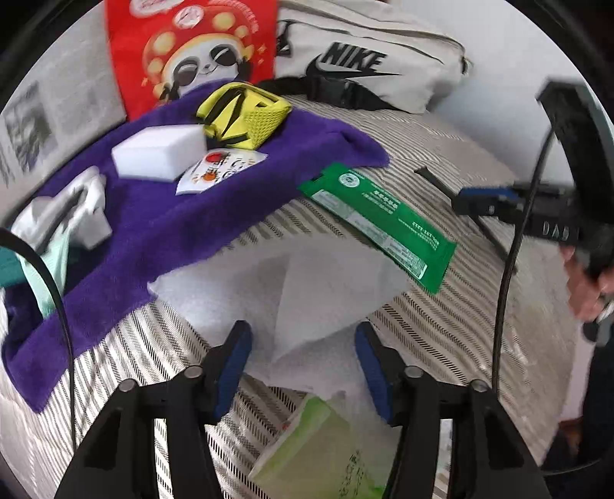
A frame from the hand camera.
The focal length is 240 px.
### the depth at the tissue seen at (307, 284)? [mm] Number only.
113

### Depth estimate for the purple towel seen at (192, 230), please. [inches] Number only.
4.9

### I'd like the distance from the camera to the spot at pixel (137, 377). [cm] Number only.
10.2

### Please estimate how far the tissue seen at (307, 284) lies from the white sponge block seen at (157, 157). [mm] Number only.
148

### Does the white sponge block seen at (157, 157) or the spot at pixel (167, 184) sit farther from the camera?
spot at pixel (167, 184)

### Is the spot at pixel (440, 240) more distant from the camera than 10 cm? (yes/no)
yes

